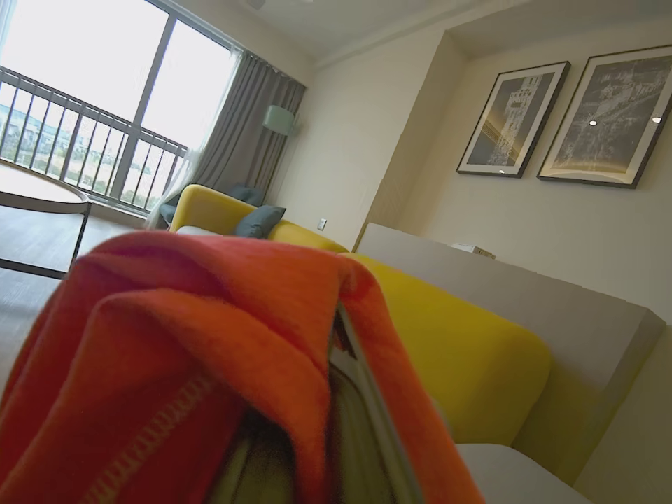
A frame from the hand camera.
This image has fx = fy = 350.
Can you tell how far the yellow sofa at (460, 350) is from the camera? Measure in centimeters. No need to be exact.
About 106 centimeters.
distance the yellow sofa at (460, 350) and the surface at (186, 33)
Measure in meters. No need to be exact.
About 3.41 meters.
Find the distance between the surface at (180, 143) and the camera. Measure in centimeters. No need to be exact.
About 319 centimeters.
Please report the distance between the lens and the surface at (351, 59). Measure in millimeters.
About 2848 millimeters.
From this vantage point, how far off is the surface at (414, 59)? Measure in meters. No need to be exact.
About 2.17 meters.
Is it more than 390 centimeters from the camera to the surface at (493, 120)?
No.
